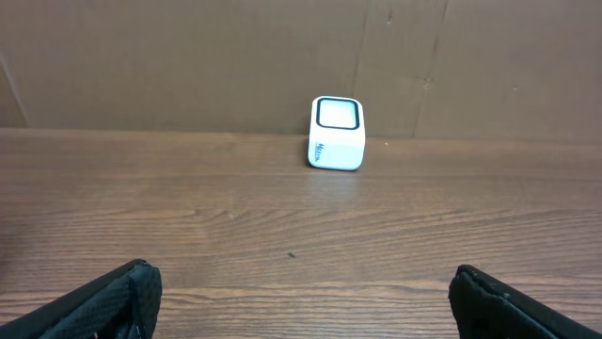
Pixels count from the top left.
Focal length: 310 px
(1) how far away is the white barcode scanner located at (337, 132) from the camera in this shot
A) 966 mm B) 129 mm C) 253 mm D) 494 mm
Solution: D
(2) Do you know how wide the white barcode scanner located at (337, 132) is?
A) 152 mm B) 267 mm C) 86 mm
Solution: C
